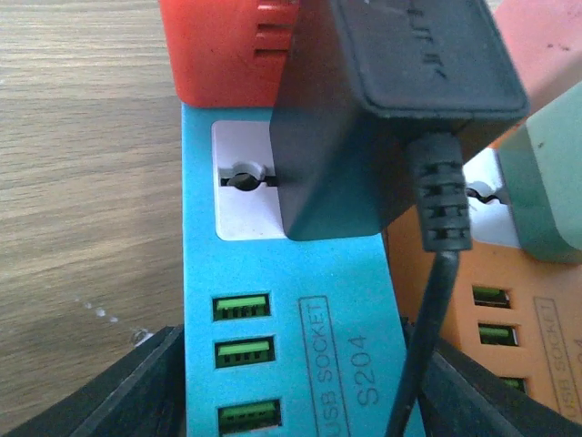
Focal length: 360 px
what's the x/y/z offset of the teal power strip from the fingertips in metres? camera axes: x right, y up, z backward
(0.001, 0.009, 0.020)
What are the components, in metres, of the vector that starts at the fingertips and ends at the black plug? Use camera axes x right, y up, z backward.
(0.011, 0.053, 0.050)
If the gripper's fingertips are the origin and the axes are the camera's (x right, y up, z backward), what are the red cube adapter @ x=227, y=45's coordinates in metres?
(-0.014, 0.071, 0.022)
